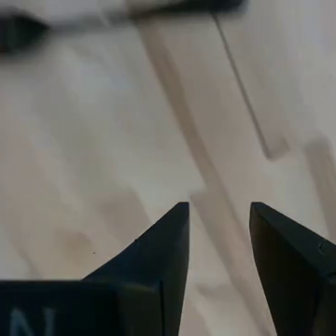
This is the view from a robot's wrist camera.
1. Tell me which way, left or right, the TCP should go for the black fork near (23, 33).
left
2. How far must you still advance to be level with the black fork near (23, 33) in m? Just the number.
0.089
